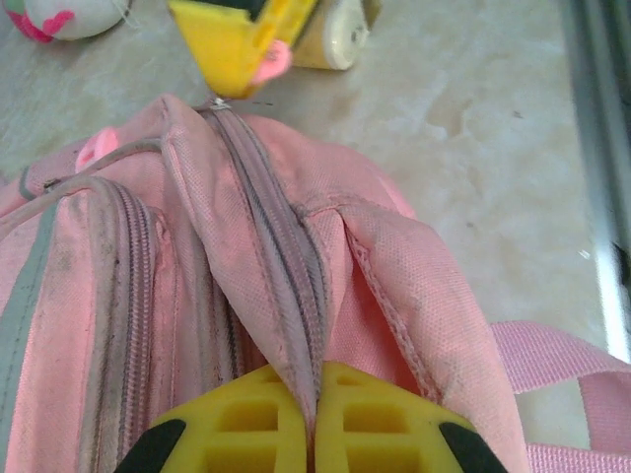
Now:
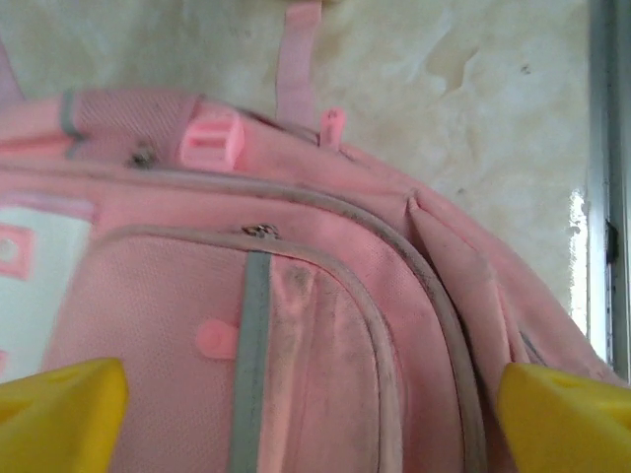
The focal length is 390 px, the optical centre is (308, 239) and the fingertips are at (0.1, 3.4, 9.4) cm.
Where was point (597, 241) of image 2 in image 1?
[608, 264]
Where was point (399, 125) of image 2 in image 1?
[408, 170]
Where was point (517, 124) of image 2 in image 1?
[515, 161]
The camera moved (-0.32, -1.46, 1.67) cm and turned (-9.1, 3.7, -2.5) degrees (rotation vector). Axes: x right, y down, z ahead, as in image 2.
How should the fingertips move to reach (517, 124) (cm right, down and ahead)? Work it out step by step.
In image 1: (515, 161)
Lens distortion: small
With the camera's turn undone = (515, 161) rotated by (9.1, -3.7, 2.5) degrees = (496, 106)
Shift in x = 496 - 517 = -21 px
Pixels from centre = 496 - 308 = 188 px
Depth = (focal length * move right - pixels from centre * move ahead) / shift = (390 * (-0.32) - 188 * 1.67) / (-21) = (-124.8 - 313.96) / (-21) = -438.76 / (-21) = 20.9 cm
Right of the camera ~ 11.3 cm
Down from the camera ~ -6.3 cm
Offset = (right, down, depth) - fingertips = (11.3, -6.3, 20.9) - (0.1, 3.4, 9.4) = (11.2, -9.7, 11.5) cm
Between the fingers? no
